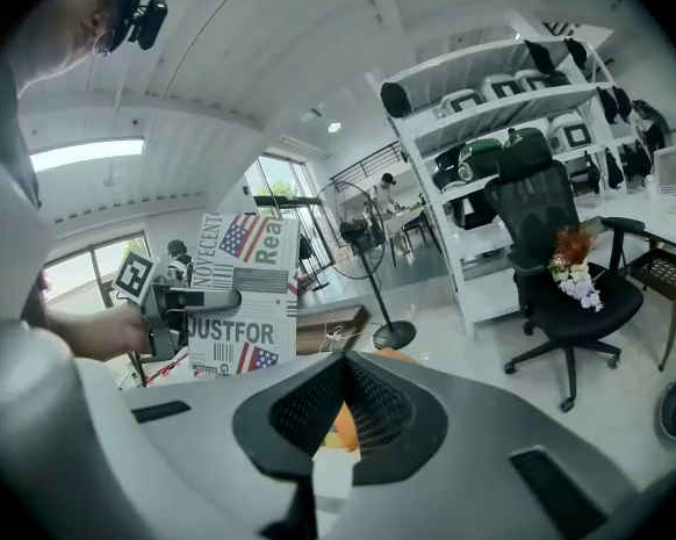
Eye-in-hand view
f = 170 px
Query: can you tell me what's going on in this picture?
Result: it's a fisheye view from a gripper in a bright workshop-like room, with someone using another gripper to hold a box or bag printed with words and flags, and a fan, white shelves and an office chair behind.
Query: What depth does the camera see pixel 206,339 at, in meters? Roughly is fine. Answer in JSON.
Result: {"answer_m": 0.2}
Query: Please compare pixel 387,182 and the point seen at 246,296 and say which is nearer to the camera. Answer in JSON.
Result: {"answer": "point seen at 246,296"}
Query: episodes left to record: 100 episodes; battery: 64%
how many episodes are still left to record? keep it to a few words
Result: 100 episodes
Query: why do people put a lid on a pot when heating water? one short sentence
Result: it keeps the heat in so the water boils faster.
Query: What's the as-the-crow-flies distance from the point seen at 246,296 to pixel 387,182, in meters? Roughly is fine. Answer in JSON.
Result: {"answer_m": 3.3}
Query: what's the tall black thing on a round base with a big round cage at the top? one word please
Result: fan
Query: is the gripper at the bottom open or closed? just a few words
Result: slightly open, tips nearly touching
